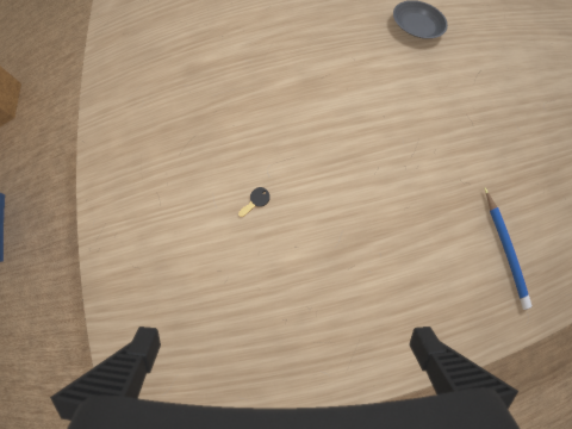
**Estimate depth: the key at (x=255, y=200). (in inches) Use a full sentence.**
The estimated depth of the key at (x=255, y=200) from the camera is 15.0 in.

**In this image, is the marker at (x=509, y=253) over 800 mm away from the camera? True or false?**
false

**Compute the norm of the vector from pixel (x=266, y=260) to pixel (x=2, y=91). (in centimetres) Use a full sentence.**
The 3D distance between pixel (x=266, y=260) and pixel (x=2, y=91) comes to 225.5 cm.

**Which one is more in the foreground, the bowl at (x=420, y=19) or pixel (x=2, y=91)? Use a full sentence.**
When the bowl at (x=420, y=19) and pixel (x=2, y=91) are compared by distance to the camera, the closer is the bowl at (x=420, y=19).

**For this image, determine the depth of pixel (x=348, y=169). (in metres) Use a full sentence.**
Looking through the camera, pixel (x=348, y=169) is about 0.382 m away.

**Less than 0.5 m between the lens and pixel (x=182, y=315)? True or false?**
true

